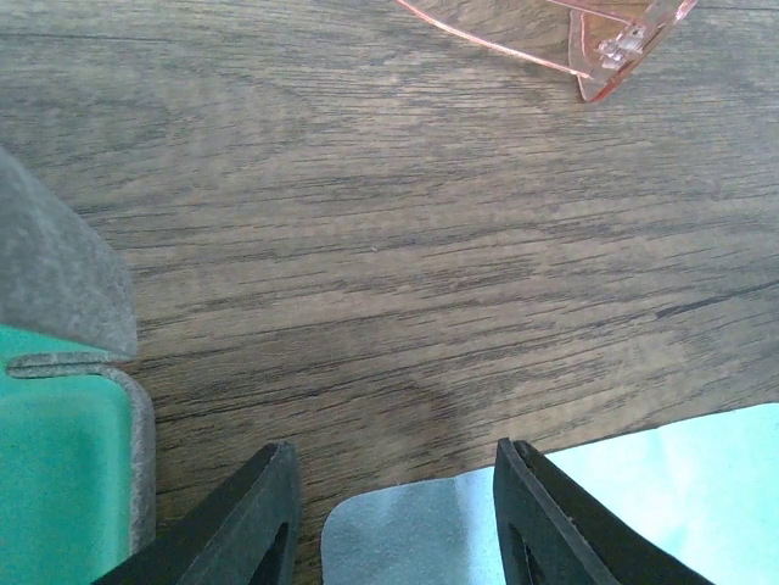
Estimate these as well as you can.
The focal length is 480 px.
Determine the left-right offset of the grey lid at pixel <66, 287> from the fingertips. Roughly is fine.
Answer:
Estimate: 4 cm to the left.
